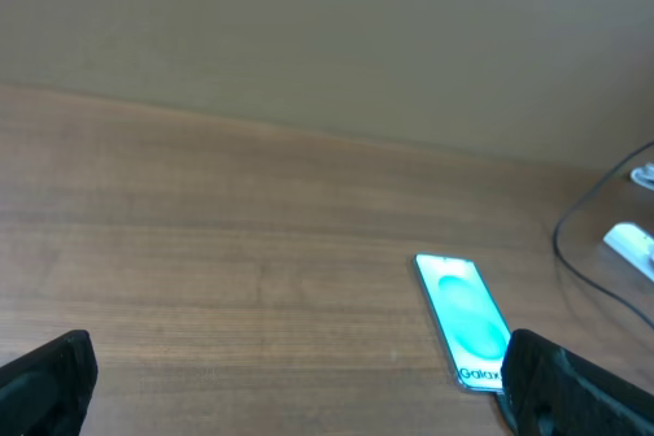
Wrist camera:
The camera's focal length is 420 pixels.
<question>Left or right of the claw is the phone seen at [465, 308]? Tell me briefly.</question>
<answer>Right, I think.</answer>
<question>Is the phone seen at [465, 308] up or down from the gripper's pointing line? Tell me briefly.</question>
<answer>The gripper should go down.</answer>
